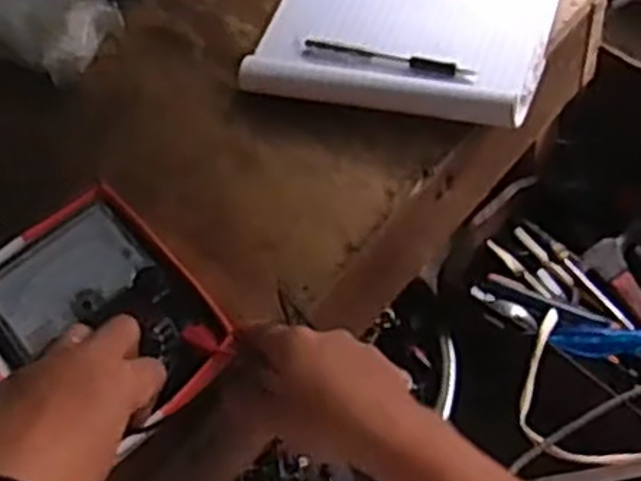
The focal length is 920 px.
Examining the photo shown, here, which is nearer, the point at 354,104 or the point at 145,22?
the point at 354,104

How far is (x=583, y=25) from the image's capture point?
0.75 m

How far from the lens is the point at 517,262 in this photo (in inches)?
34.24

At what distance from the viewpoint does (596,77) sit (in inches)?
32.31

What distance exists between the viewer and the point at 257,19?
2.521ft

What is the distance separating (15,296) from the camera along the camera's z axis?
0.61 m

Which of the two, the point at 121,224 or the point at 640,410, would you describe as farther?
the point at 640,410

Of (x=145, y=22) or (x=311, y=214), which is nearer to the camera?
(x=311, y=214)

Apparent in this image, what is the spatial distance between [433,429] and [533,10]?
15.62 inches

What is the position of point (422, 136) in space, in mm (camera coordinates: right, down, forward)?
(74, -75, 666)

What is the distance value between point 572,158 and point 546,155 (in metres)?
0.03

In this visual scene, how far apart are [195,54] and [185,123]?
76 millimetres

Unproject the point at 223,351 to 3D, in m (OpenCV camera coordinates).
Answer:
(-0.058, 0.067, 0.560)

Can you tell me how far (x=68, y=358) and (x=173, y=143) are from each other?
0.25 metres

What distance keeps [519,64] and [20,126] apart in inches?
15.00

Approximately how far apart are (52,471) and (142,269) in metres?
0.18

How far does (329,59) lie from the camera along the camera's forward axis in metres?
0.72

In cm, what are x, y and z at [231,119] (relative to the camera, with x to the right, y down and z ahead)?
(-6.7, -9.2, 70.8)

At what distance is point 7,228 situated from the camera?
0.68 meters

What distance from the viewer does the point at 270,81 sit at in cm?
69.2

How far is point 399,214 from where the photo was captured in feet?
2.13
